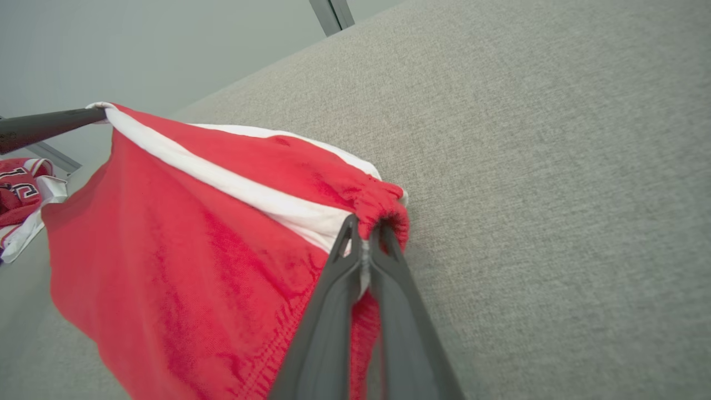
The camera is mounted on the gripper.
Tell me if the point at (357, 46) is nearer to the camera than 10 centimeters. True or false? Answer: false
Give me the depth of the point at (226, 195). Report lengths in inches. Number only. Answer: 6.6
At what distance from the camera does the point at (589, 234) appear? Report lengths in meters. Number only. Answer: 0.107
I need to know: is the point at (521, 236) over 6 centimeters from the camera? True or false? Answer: true
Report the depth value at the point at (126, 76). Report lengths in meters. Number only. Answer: 0.684
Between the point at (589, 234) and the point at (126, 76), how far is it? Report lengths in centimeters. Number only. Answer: 95.6
